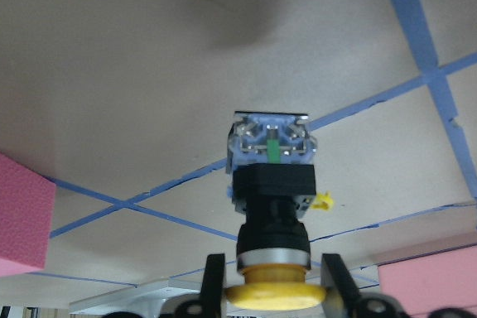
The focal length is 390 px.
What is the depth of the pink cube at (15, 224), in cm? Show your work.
Physical size ≈ 6.8 cm
Endpoints: (15, 162), (15, 273)
Apparent size = 273 − 162 = 111 px
Depth = focal length × physical size ÷ apparent size = 390 × 6.8 ÷ 111 = 23.9 cm
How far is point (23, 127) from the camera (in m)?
0.207
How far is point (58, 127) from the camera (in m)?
0.211
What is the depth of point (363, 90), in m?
0.207
